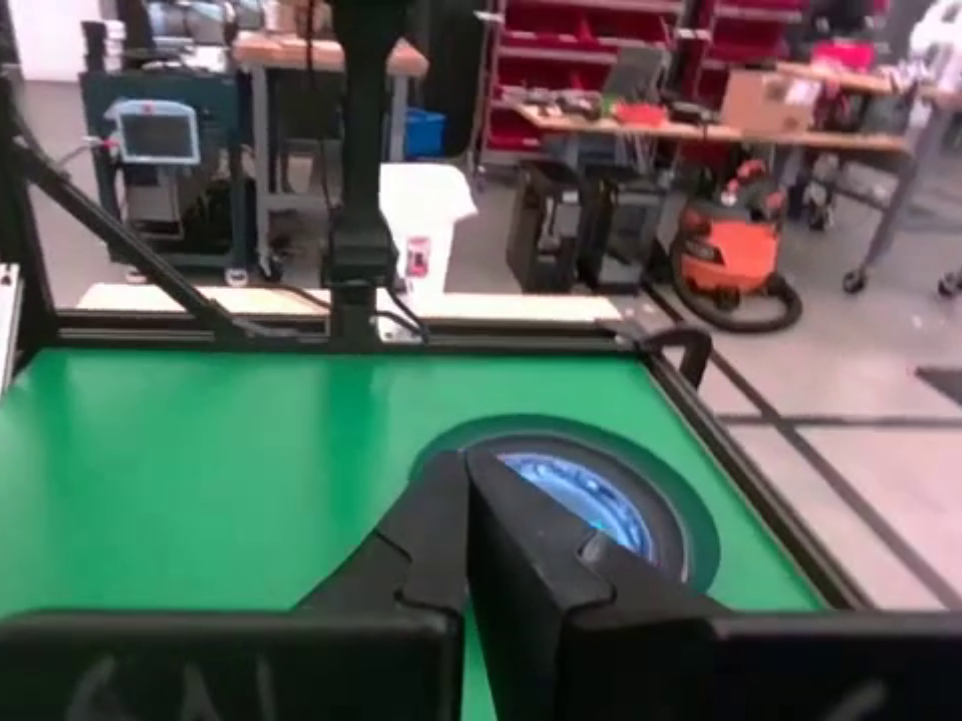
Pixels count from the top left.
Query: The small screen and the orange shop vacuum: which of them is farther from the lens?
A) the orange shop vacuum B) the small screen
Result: A
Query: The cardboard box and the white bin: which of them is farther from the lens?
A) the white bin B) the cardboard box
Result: B
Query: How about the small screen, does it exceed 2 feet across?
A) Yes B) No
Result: B
